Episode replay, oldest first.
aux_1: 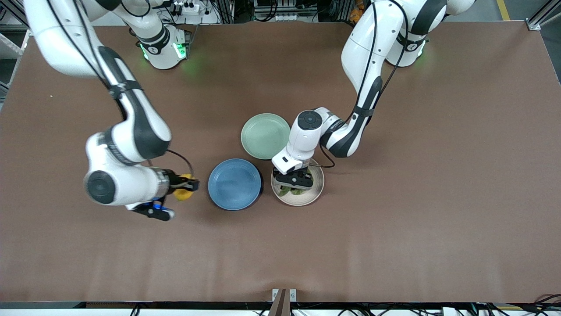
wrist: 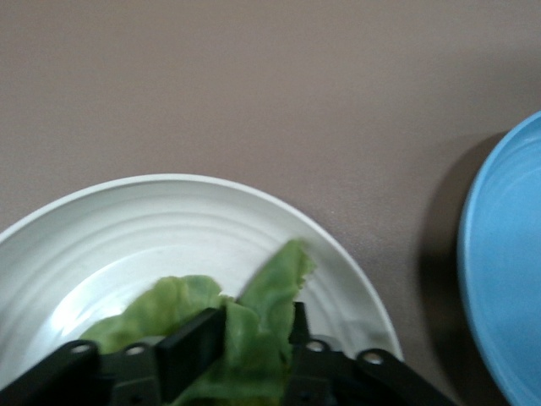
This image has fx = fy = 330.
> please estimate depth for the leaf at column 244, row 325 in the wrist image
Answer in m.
0.136 metres
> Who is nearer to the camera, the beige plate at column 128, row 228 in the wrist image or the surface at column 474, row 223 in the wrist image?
the beige plate at column 128, row 228 in the wrist image
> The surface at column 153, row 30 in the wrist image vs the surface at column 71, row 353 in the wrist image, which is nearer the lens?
the surface at column 71, row 353 in the wrist image
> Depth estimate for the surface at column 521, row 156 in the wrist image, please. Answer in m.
0.185 metres
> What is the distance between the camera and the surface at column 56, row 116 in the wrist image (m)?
0.167 metres
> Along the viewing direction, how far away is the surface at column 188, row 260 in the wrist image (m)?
0.153 metres
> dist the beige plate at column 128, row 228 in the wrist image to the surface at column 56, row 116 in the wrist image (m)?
0.074 metres
